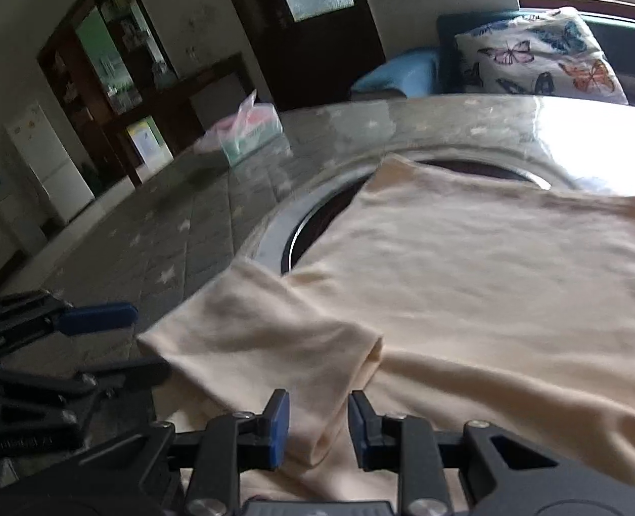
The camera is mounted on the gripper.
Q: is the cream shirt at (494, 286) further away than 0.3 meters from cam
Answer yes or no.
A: No.
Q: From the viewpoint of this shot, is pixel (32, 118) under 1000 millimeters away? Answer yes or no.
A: No.
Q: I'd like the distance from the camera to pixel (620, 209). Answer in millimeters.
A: About 219 millimeters.
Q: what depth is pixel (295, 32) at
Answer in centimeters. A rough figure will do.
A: About 214 centimeters.
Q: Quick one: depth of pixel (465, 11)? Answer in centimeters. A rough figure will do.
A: About 145 centimeters.
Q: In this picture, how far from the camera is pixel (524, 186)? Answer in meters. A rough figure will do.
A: About 0.28 meters.
